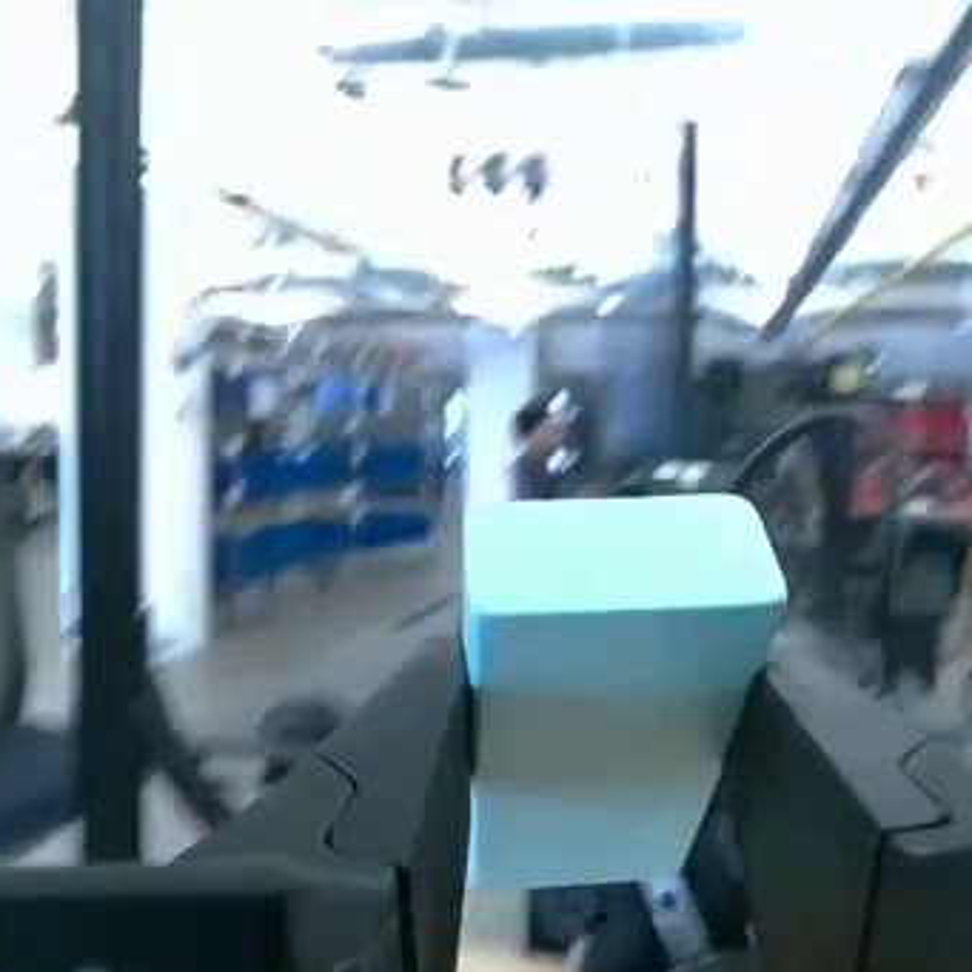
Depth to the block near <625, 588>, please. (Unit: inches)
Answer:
3.3
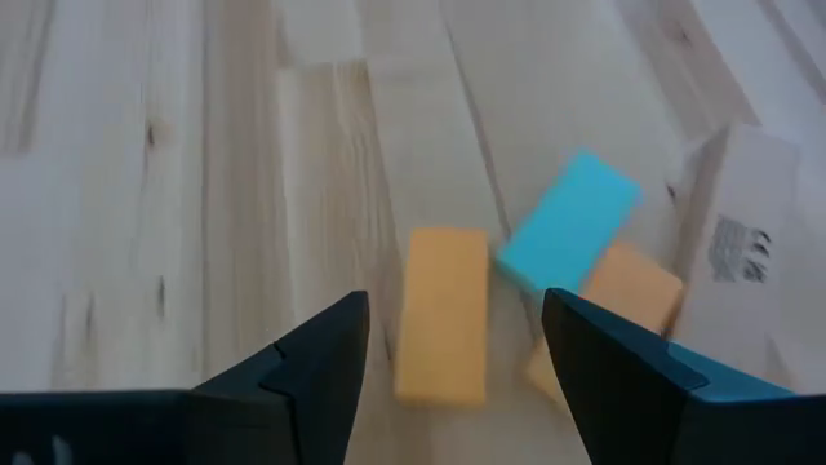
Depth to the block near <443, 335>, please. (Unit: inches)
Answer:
5.6
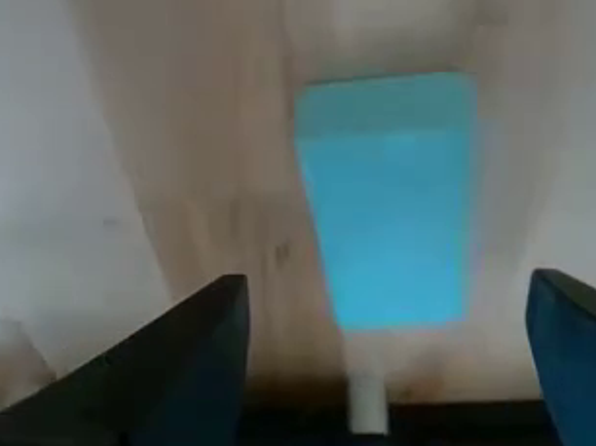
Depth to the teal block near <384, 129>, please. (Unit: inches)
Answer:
4.4
